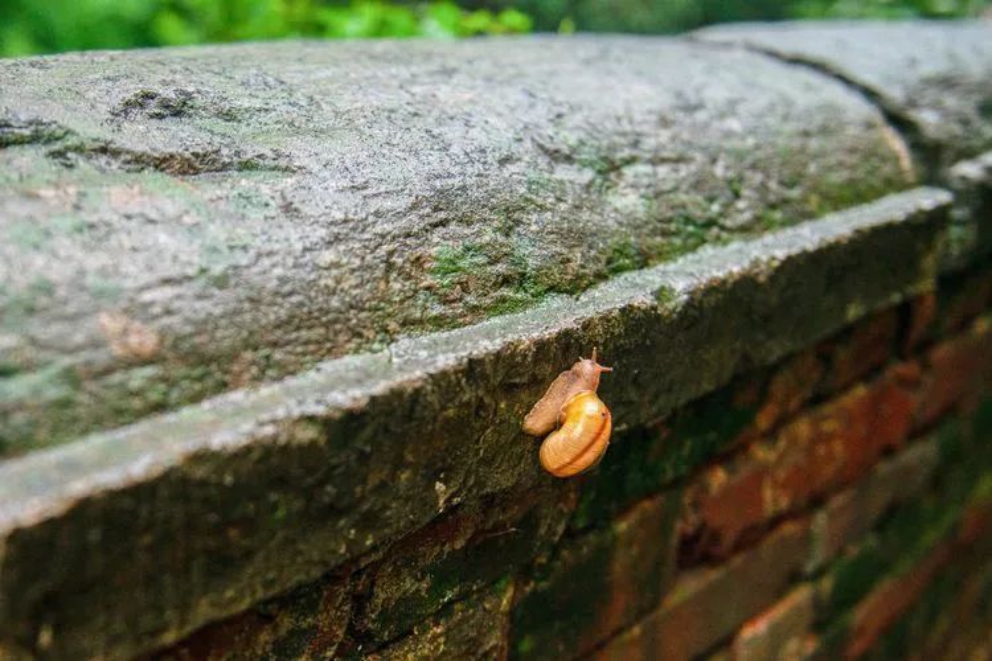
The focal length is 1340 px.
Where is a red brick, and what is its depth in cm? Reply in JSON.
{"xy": [799, 464], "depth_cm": 70.0}
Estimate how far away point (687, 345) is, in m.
0.54
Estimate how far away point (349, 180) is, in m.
0.47
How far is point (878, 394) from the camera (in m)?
0.77
